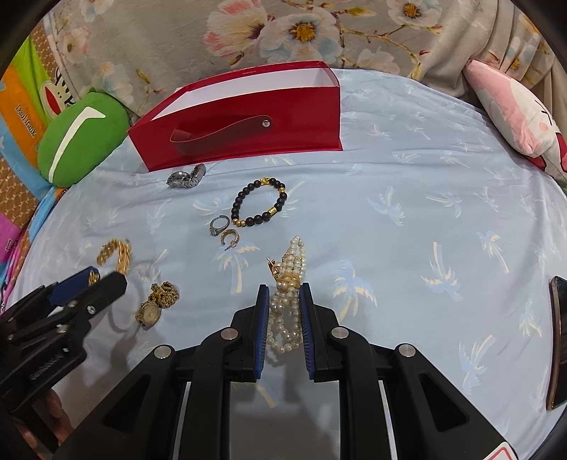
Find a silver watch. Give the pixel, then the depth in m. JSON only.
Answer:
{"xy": [187, 179], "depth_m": 0.264}

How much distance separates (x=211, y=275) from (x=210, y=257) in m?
0.02

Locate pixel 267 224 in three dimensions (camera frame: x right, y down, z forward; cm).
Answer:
(-1.7, -1.2, 20.7)

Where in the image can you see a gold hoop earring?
(230, 236)

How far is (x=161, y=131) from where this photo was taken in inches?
10.13

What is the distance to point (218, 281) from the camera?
0.17m

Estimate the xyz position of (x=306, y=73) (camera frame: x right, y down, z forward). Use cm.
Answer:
(4.6, -35.4, 37.2)

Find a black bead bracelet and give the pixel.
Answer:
(259, 205)

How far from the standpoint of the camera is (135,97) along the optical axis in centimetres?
46.9

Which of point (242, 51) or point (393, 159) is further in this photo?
point (242, 51)

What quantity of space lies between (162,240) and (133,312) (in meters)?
0.09

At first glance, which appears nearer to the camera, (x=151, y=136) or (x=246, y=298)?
(x=246, y=298)

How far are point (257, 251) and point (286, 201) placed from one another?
64mm

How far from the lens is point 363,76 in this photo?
0.41m

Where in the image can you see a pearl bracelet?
(289, 283)

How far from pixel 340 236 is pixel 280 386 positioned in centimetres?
13.0

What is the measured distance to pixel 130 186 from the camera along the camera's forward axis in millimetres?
303

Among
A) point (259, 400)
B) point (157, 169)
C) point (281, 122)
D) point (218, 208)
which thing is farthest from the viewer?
point (157, 169)

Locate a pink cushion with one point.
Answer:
(514,117)

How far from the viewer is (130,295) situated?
0.17 metres

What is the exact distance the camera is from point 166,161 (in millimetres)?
304

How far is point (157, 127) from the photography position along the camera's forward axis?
0.25 m

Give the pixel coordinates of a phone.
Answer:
(558,340)
